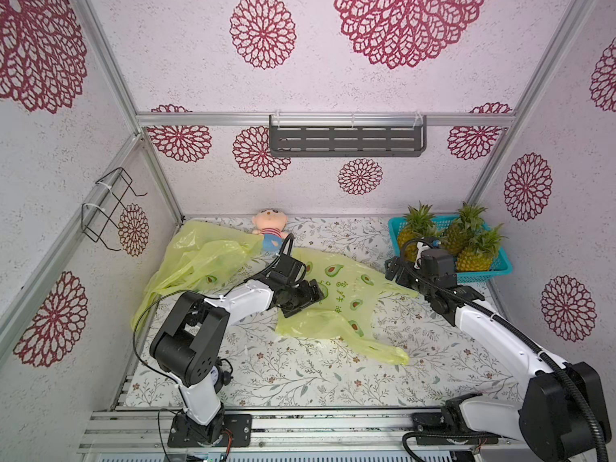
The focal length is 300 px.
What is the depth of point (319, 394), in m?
0.81
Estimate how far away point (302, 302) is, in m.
0.84
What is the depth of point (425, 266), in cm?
68.6
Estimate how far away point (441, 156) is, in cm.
108.1
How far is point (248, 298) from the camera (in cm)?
59.9
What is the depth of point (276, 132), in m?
0.95
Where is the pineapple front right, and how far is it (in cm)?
(478, 256), 95.2 cm
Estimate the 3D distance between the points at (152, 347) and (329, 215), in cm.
88.5
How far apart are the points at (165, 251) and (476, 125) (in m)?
1.14
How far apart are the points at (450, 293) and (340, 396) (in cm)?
42.0
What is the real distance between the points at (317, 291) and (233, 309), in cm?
35.5
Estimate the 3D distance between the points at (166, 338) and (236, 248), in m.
0.51
